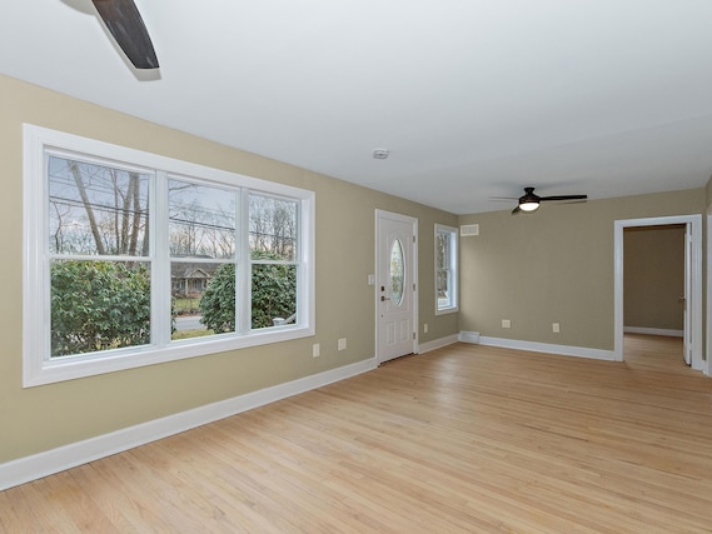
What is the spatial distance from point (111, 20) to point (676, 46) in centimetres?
259

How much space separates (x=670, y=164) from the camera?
395cm

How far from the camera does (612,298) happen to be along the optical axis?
560 centimetres

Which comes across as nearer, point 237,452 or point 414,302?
point 237,452

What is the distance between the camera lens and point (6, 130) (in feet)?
7.56

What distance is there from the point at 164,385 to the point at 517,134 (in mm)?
3536

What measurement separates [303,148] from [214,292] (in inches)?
61.7

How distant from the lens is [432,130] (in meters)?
3.13

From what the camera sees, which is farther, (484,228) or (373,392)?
(484,228)

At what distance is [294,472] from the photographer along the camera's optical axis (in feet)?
8.12

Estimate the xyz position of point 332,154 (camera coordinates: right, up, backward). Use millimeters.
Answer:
(-234, 1100, -3712)

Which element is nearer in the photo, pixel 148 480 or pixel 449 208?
pixel 148 480

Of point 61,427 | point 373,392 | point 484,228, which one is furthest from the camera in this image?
point 484,228

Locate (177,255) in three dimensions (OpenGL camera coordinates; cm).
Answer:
(-150, 9, -319)

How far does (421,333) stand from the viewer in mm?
6108

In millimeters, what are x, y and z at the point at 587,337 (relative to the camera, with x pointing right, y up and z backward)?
(3541, -1073, -5796)

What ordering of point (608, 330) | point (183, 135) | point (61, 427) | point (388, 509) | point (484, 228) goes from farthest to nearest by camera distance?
point (484, 228) > point (608, 330) > point (183, 135) > point (61, 427) > point (388, 509)

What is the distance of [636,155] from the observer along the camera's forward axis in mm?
3687

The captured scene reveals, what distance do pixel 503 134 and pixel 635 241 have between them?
6647 millimetres

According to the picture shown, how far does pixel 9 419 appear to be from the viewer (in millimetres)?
2301

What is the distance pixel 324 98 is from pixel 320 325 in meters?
2.57

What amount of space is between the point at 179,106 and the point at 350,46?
4.67 feet

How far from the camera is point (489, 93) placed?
97.0 inches
